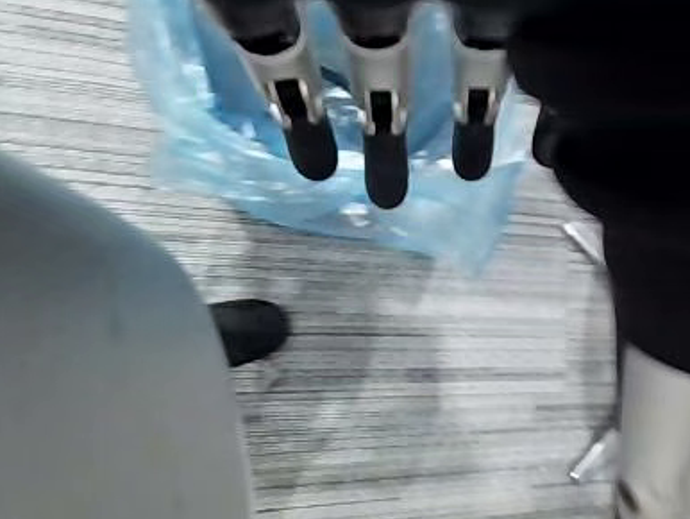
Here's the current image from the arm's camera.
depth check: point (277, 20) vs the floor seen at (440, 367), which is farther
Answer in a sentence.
Out of point (277, 20) and the floor seen at (440, 367), the one further from the camera is the floor seen at (440, 367).
